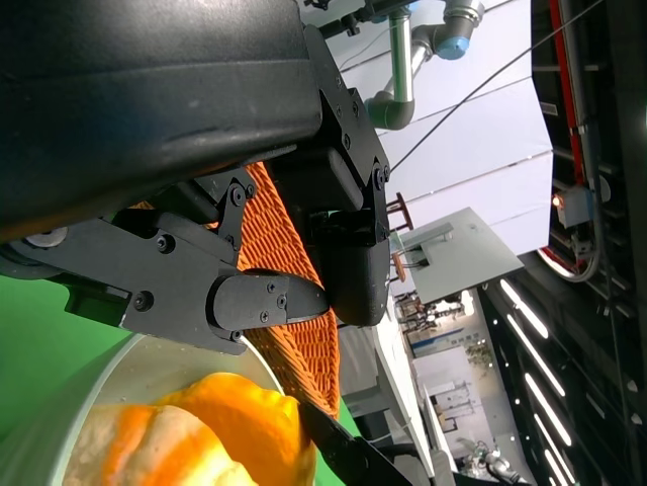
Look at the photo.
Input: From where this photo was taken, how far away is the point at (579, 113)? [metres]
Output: 3.057 m
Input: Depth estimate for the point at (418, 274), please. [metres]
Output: 1.406 m
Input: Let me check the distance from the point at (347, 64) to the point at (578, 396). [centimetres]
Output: 489.4 cm
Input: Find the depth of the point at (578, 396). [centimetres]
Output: 467.1 cm
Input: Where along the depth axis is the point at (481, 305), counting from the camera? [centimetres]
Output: 470.7 cm
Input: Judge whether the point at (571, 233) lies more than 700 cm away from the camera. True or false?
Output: false
